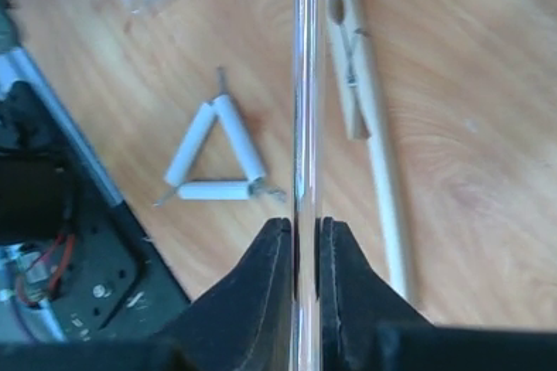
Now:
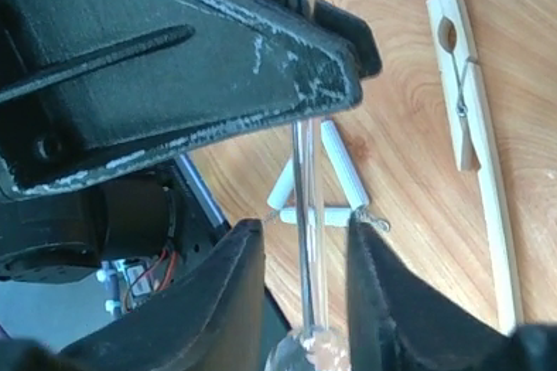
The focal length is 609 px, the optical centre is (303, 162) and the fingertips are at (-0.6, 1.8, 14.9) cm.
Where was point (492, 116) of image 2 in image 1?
[381, 86]
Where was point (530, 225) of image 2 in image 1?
[418, 190]
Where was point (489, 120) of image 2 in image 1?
[377, 90]
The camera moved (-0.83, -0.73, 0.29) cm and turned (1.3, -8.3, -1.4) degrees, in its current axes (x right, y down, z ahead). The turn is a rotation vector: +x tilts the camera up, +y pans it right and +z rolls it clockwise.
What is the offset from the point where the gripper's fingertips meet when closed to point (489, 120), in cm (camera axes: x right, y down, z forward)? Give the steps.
In image 1: (377, 90)
Lens distortion: small
With the camera's turn undone = (377, 90) rotated by (-1.3, 8.3, 1.4) degrees = (470, 105)
Shift in x = 470 - 489 = -19 px
Pixels from centre = 470 - 303 = 167 px
Depth = (focal length * move right - pixels from centre * move ahead) / shift = (609 * (-0.83) - 167 * 0.29) / (-19) = (-505.47 - 48.43) / (-19) = -553.9 / (-19) = 29.2 cm
Right of the camera = (x - centre x) * depth / focal length = (489 - 303) * 29.2 / 609 = 8.9 cm
Down from the camera = (y - centre y) * depth / focal length = (120 - 162) * 29.2 / 609 = -2.0 cm
Offset = (right, down, depth) - fingertips = (8.9, -2.0, 29.2) - (-0.6, 1.8, 14.9) = (9.5, -3.8, 14.3) cm
Between the fingers? no
